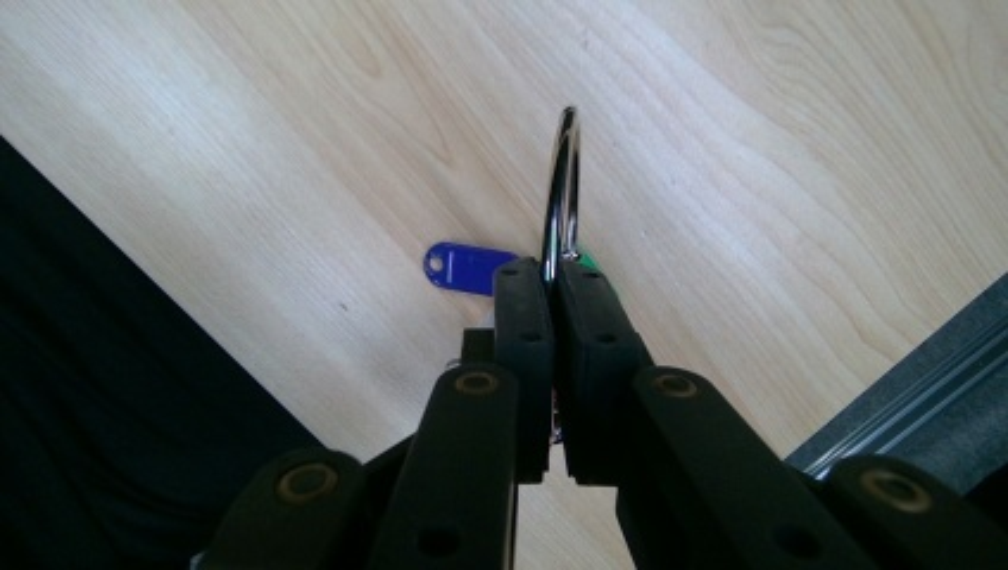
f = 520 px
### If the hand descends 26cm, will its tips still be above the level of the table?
no

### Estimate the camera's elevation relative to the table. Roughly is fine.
The camera is at 24cm.

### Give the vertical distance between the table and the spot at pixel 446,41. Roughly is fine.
It's 0cm up.

